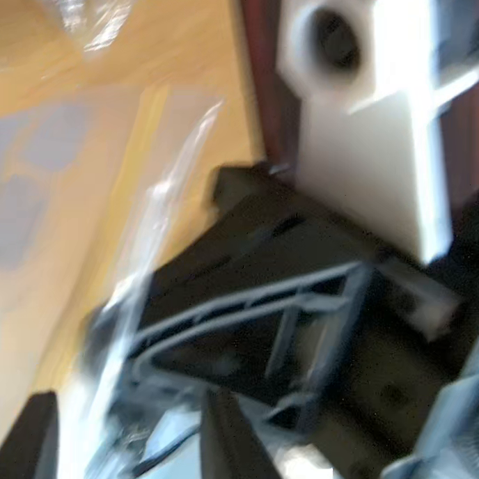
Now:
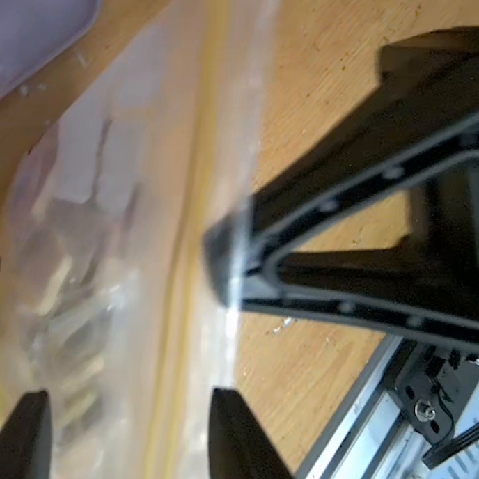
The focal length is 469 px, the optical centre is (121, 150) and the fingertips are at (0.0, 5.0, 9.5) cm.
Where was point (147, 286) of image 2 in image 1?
[0, 345]
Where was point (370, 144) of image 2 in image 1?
[236, 274]
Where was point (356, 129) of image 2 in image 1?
[222, 257]
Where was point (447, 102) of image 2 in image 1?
[292, 258]
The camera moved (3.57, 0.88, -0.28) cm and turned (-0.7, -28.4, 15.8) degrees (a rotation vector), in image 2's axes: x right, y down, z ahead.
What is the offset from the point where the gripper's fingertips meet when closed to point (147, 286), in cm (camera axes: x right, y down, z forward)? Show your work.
Match in image 1: (0, 345)
Lens distortion: small
With the camera's turn undone = (0, 345) rotated by (0.7, 28.4, -15.8) degrees = (294, 336)
Shift in x = 294 − 147 = 147 px
Pixels from centre = 294 − 121 = 173 px
Depth = (focal length × move right − pixels from centre × move ahead) ÷ shift = (469 × 3.57 − 173 × (-0.28)) ÷ 147 = (1674.33 − (-48.44)) ÷ 147 = 1722.77 ÷ 147 = 11.7 cm
Right of the camera ≈ 0.6 cm
Down from the camera ≈ 3.2 cm
Offset = (right, down, depth) − fingertips = (0.6, 3.2, 11.7) − (0.0, 5.0, 9.5) = (0.6, -1.8, 2.2) cm
Is that point where the fingertips would close? no
